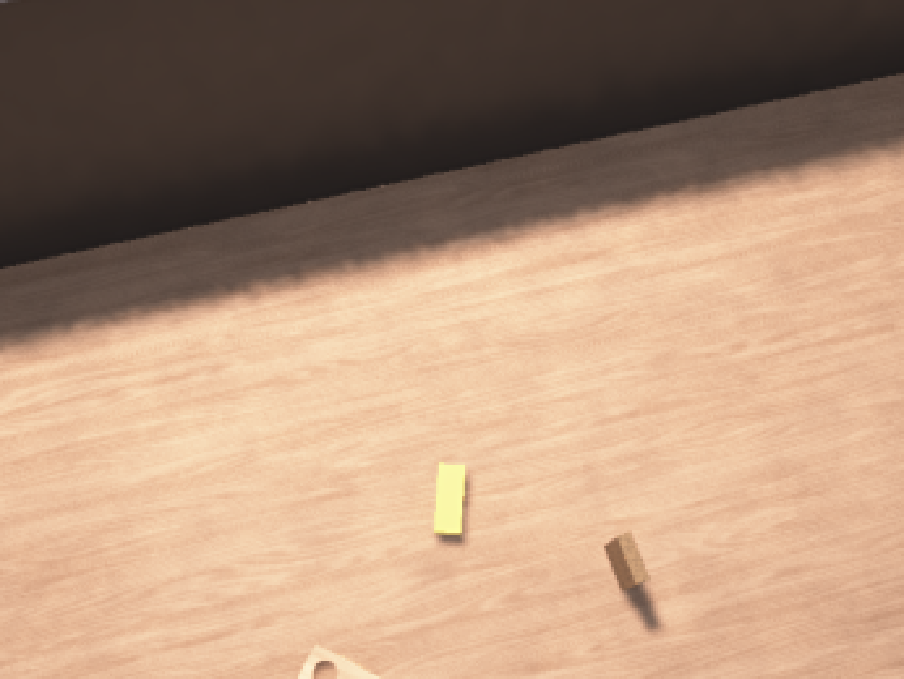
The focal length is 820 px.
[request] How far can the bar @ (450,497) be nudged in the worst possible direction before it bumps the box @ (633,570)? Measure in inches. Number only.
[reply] 5.5
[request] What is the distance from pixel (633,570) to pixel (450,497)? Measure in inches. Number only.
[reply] 7.4
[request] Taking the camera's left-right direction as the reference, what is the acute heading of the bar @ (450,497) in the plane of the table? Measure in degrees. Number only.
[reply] 86
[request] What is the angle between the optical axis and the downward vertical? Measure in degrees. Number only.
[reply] 22
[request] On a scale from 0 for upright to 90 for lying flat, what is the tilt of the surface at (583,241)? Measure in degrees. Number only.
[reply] 90
